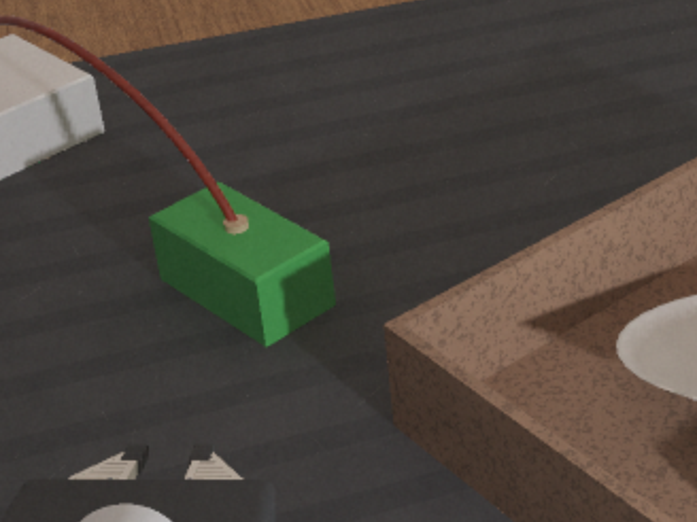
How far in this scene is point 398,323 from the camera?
0.826 meters

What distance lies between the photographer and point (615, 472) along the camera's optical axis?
32.00 inches

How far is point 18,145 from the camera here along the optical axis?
114.5 centimetres

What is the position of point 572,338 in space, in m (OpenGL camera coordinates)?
(0.141, -0.049, -0.914)

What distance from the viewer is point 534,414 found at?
0.859 m

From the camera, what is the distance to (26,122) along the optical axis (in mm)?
1142

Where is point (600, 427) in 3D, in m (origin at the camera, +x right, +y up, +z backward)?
(0.146, -0.097, -0.844)

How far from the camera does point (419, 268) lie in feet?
3.276

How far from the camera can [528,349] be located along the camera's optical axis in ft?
2.966

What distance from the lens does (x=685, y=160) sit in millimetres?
1080

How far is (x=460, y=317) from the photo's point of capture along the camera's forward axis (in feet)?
2.795
